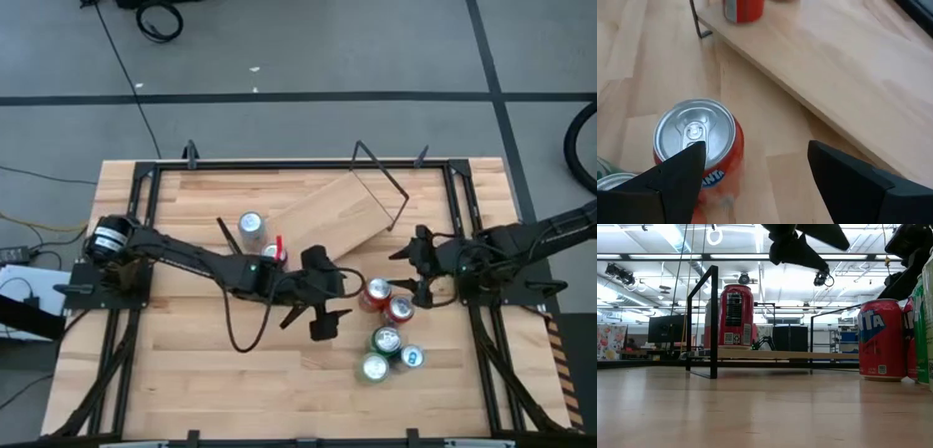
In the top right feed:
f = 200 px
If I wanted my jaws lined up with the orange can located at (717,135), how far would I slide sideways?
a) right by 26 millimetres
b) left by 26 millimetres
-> b) left by 26 millimetres
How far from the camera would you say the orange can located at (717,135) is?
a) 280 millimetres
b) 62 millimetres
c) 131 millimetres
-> c) 131 millimetres
